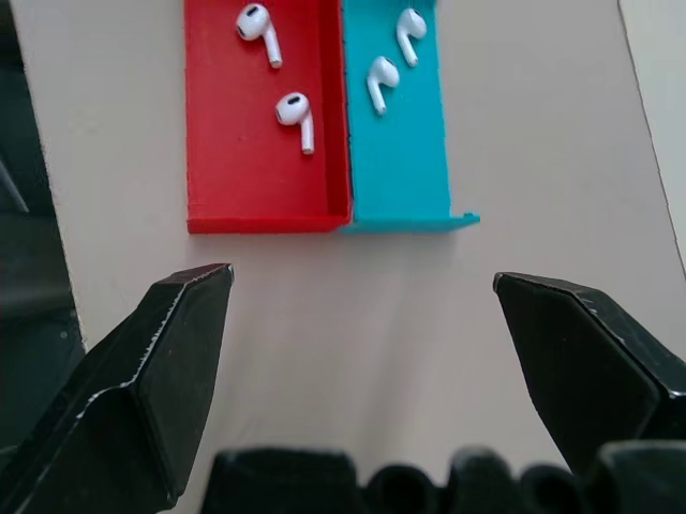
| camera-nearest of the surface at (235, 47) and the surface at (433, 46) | the surface at (235, 47) |
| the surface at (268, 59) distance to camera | 225 mm |
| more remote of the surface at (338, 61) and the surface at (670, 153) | the surface at (670, 153) |
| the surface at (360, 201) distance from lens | 223 mm |
